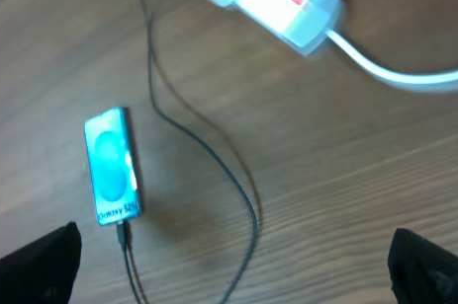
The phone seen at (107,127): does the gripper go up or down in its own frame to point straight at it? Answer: down
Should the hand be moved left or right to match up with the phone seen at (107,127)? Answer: left
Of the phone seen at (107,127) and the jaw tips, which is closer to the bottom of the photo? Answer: the jaw tips
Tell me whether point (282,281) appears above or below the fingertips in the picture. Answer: below
